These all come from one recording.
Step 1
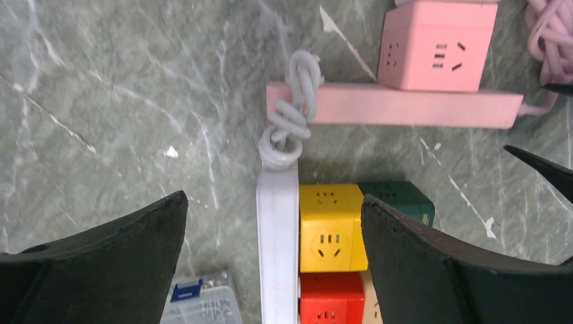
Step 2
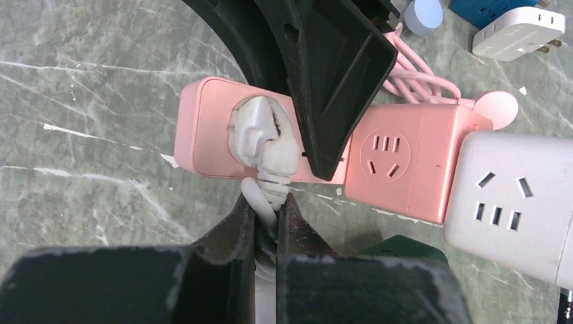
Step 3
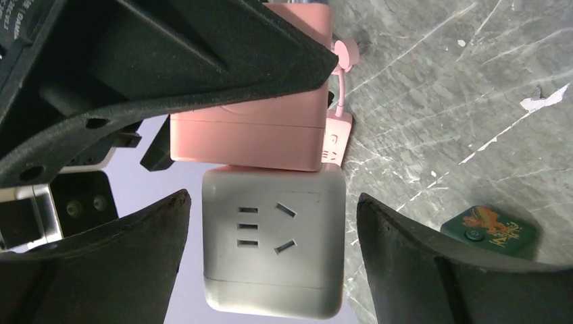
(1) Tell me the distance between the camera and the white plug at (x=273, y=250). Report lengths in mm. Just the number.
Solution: 110
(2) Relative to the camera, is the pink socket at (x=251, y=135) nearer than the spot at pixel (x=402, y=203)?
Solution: yep
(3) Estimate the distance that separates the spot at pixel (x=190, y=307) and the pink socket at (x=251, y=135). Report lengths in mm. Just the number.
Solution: 633
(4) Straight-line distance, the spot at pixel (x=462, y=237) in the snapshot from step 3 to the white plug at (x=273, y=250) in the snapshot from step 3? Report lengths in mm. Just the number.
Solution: 216
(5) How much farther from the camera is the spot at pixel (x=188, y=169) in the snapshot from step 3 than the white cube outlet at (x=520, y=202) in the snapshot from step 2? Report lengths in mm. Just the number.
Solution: 654
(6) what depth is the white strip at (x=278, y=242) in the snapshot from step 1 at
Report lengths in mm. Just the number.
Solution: 217
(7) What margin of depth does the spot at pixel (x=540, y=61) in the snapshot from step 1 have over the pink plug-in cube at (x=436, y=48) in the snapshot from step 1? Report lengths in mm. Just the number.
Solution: 75
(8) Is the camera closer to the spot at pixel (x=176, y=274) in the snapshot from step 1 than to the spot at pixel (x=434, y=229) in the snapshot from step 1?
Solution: nope
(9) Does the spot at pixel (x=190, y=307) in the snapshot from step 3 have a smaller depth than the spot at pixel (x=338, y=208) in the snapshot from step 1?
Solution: nope
